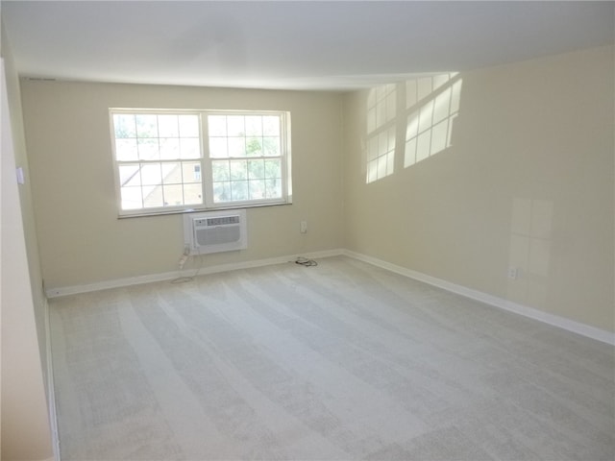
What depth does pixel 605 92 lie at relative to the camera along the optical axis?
10.1 ft

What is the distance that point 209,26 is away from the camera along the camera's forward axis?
8.05 feet

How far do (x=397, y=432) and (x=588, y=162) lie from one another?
239 centimetres

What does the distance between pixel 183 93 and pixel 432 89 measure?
8.66 ft

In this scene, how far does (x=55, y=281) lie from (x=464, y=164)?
419 centimetres

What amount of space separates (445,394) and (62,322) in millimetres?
3120

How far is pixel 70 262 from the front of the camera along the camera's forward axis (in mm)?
4543

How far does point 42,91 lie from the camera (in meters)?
4.23

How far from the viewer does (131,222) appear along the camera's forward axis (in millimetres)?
4789

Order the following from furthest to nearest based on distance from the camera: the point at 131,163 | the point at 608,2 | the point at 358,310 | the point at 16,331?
the point at 131,163, the point at 358,310, the point at 608,2, the point at 16,331

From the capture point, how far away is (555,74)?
3.35 metres

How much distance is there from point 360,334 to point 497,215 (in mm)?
1645

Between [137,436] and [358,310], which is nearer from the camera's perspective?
[137,436]

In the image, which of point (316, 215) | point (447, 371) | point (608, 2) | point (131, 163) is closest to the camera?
point (608, 2)

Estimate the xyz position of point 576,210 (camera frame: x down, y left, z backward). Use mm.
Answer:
(-147, -2005, -3316)

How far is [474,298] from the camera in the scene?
13.7 ft

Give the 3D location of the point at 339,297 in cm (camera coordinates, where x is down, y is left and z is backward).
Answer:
(65, -31, -433)

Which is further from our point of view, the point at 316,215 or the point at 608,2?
the point at 316,215

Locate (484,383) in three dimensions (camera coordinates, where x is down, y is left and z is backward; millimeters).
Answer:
(921, -1065, -2668)

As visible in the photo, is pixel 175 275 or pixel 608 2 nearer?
pixel 608 2

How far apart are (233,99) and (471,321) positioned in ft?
11.4

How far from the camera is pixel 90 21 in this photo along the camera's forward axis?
2.33 meters

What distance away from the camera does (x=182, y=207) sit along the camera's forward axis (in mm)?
5102
